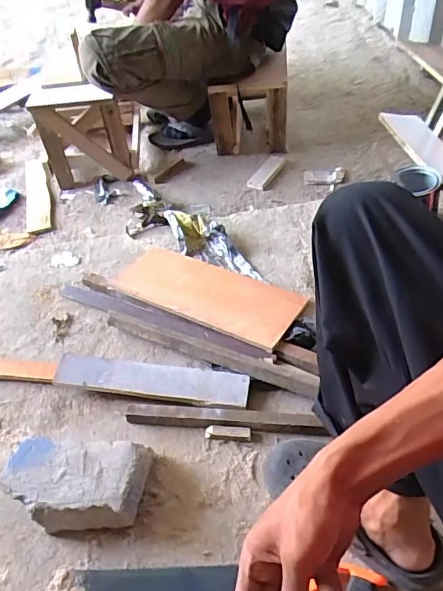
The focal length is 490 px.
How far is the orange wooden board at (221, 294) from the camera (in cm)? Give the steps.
Edge pixels: (131, 262), (290, 326)
Physical span ≈ 36.6 cm
Span in the image = √((290 − 131)² + (326 − 262)²) = 171 px
Distance = focal length × physical span ÷ span in the image = 490 × 36.6 ÷ 171 = 104.9 cm
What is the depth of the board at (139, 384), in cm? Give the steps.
Edge pixels: (57, 368), (249, 393)
Physical span ≈ 35.1 cm
Span in the image = √((249 − 57)² + (393 − 368)²) = 194 px
Distance = focal length × physical span ÷ span in the image = 490 × 35.1 ÷ 194 = 88.7 cm
